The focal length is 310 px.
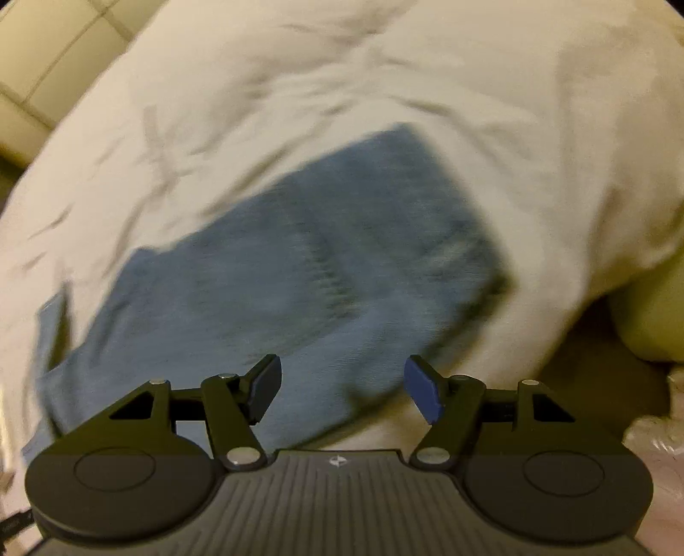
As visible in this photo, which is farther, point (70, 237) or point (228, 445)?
point (70, 237)

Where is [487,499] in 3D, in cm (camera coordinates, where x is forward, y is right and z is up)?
(4.2, 2.5, -3.6)

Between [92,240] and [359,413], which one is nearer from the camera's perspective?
[359,413]

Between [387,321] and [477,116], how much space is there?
0.216m

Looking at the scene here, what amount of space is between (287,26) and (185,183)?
0.937 feet

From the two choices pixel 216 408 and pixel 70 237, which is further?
pixel 70 237

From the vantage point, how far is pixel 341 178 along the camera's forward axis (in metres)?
0.233

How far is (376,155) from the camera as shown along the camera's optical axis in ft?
0.735

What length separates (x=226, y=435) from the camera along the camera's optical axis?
0.064m

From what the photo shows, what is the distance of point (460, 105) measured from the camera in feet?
0.862

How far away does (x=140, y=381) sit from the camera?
0.296 meters

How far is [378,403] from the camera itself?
0.224 metres

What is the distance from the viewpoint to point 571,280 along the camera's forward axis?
0.230 meters

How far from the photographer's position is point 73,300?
434 mm

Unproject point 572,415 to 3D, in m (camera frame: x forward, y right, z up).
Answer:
(0.063, 0.061, -0.033)

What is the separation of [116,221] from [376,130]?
442mm

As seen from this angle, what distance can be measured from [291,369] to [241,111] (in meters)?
0.356

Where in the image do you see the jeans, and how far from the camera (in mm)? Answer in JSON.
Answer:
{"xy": [299, 265], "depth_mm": 245}

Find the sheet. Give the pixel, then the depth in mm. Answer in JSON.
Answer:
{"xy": [385, 64], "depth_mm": 331}
